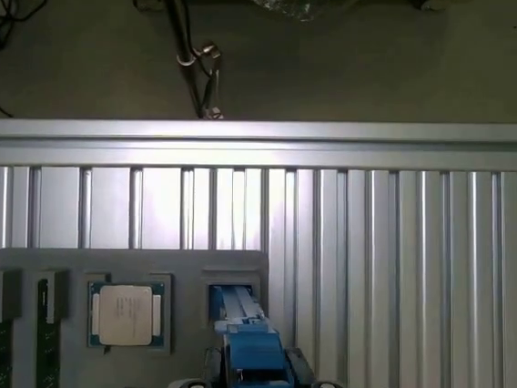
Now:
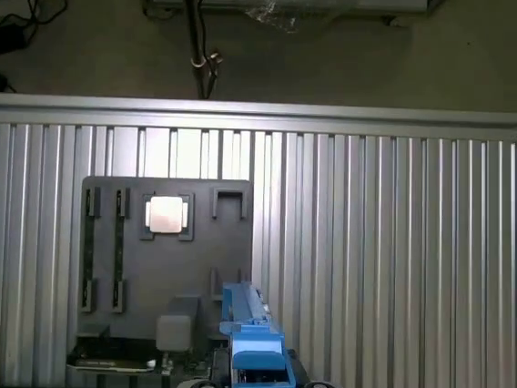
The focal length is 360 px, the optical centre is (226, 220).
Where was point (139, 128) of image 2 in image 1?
[82, 168]
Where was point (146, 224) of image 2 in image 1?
[95, 331]
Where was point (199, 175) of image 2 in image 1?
[180, 240]
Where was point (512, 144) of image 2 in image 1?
out of view
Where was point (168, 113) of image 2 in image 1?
[127, 142]
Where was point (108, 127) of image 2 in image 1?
[33, 168]
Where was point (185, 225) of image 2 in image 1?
[157, 333]
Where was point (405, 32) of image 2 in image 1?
[439, 16]
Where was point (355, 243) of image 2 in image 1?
[436, 348]
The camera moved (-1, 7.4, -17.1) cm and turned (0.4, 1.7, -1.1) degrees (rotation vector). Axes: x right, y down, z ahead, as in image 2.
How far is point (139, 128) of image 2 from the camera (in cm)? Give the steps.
In image 1: (82, 168)
Lens distortion: small
Corrected for the turn = (82, 168) rotated by (-0.4, -1.7, 1.1) degrees = (71, 167)
Parallax in x = 71 - 139 = -68 px
Pixels from centre = 71 - 226 = -155 px
Depth = (focal length × move right - pixels from centre × move ahead) / parallax = (360 × (-1) - (-155) × (-17.1)) / (-68) = (-360 - 2650.5) / (-68) = -3010.5 / (-68) = 44.3 cm
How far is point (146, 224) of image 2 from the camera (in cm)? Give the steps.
In image 1: (95, 331)
Lens distortion: small
Corrected for the turn = (95, 331) rotated by (-0.4, -1.7, 1.1) degrees = (80, 332)
Parallax in y = 332 - 224 = 108 px
Pixels from centre = 332 - 220 = 112 px
Depth = (focal length × move down - pixels from centre × move ahead) / parallax = (360 × 7.4 - 112 × (-17.1)) / 108 = (2664 - (-1915.2)) / 108 = 4579.2 / 108 = 42.4 cm
